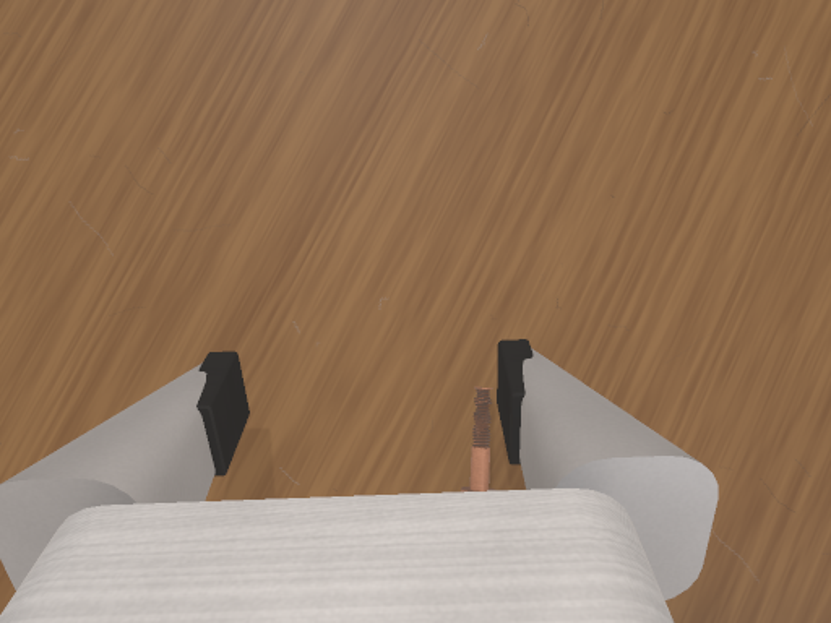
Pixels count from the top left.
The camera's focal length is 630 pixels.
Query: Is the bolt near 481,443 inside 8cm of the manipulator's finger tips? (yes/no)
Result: Yes
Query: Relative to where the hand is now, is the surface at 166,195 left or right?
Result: Left, judging by the image.
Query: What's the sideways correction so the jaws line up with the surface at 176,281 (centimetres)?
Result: I'd say 5.5cm to the left.
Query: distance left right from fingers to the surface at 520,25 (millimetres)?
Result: Approximately 41mm to the right.
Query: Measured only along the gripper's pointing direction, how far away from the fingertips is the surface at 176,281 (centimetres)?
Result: The surface at 176,281 is 3.0cm ahead.
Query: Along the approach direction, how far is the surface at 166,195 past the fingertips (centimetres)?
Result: The surface at 166,195 is 4.3cm ahead.
